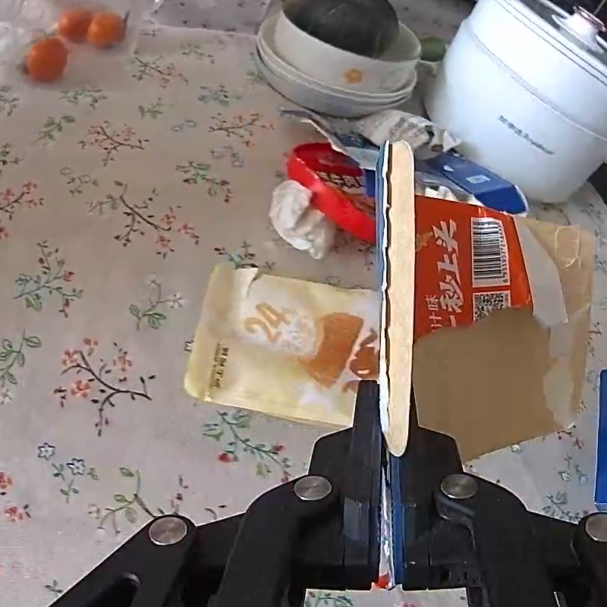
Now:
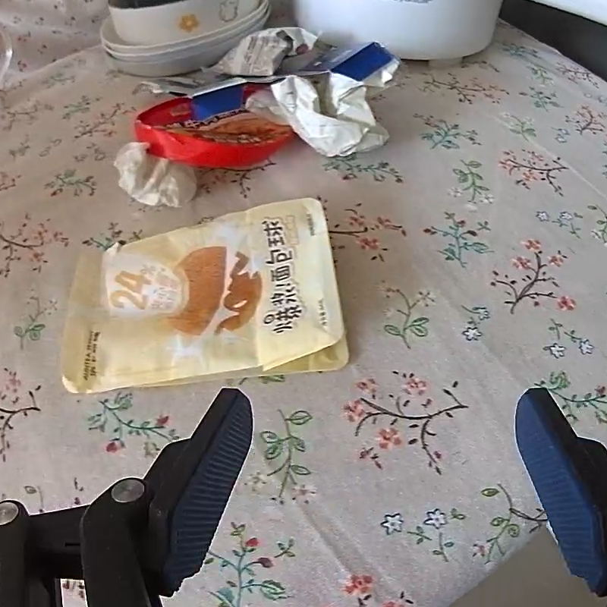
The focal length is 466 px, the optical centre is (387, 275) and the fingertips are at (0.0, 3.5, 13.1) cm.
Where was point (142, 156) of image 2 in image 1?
[307, 203]
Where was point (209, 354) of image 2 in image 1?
[337, 408]
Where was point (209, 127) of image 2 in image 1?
[351, 191]
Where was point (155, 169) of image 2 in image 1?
[310, 218]
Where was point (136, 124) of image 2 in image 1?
[288, 155]
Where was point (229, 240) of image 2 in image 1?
[368, 316]
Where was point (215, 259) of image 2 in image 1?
[353, 327]
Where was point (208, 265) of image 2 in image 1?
[346, 329]
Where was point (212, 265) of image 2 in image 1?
[349, 331]
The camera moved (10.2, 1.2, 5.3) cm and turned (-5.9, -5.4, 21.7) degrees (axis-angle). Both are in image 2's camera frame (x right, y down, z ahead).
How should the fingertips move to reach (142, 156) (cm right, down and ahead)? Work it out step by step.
In image 1: (307, 203)
Lens distortion: too large to triangulate
Depth by eye ≈ 24.5 cm
Right of the camera ≈ -14.7 cm
Down from the camera ≈ -7.1 cm
From the fingertips = (right, down, depth) - fingertips = (-14.7, -7.1, 24.5) - (0.0, 3.5, 13.1) = (-14.7, -10.6, 11.4) cm
Between the fingers? no
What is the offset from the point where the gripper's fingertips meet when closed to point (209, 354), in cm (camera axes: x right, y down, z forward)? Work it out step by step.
In image 1: (337, 408)
Lens distortion: significant, but it mostly cancels in the depth
Corrected for the turn = (337, 408) rotated by (5.9, 5.4, -21.7) degrees = (423, 359)
Disparity in x = 423 - 209 = 214 px
Pixels from centre = 423 - 387 = 36 px
Depth = (focal length × move right - pixels from centre × move ahead) / disparity = (466 × 10.2 - 36 × 5.3) / 214 = (4753.2 - 190.8) / 214 = 4562.4 / 214 = 21.3 cm
Right of the camera ≈ -8.6 cm
Down from the camera ≈ 3.9 cm
From the fingertips = (right, down, depth) - fingertips = (-8.6, 3.9, 21.3) - (0.0, 3.5, 13.1) = (-8.6, 0.4, 8.2) cm
Between the fingers? no
